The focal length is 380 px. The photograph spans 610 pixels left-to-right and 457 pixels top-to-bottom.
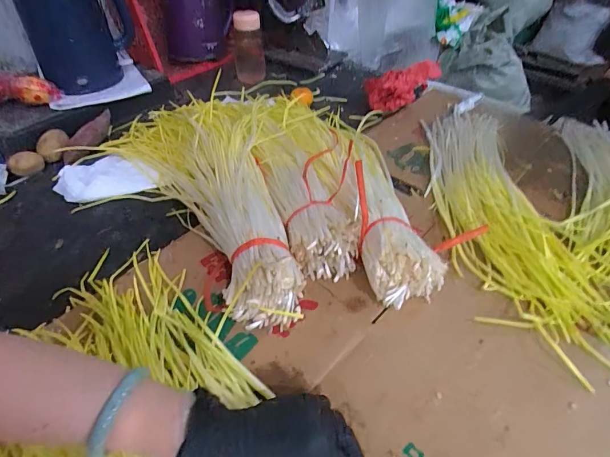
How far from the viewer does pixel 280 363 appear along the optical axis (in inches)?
16.97

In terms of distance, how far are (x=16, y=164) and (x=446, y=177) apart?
2.549 ft

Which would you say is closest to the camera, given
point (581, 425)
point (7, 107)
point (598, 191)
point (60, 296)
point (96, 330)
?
point (581, 425)

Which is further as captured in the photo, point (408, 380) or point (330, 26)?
point (330, 26)

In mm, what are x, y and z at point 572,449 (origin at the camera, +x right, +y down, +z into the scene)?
(255, 210, 358)

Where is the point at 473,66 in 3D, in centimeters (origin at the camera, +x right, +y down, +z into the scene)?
(56.2, -54.2, 125.6)

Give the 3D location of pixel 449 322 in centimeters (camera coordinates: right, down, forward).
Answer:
(17.5, 11.4, 45.5)

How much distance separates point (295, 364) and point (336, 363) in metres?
0.047

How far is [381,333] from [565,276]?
0.248 meters

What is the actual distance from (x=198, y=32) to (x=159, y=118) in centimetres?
58.7

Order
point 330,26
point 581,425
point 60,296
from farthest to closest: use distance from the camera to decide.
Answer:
point 330,26 > point 60,296 > point 581,425

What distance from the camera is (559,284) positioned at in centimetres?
47.0

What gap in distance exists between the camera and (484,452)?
0.360m

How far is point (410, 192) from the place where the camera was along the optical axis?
2.106 feet

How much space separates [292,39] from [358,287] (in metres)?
0.778

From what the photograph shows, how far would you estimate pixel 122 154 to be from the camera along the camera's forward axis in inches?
28.28

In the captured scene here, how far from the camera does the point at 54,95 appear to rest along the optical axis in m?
0.780

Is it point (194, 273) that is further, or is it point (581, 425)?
point (194, 273)

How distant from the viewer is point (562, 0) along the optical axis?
6.093 feet

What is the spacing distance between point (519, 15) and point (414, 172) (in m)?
1.564

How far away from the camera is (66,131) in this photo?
2.413 ft

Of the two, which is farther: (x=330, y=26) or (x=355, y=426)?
(x=330, y=26)

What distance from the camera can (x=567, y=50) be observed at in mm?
2027
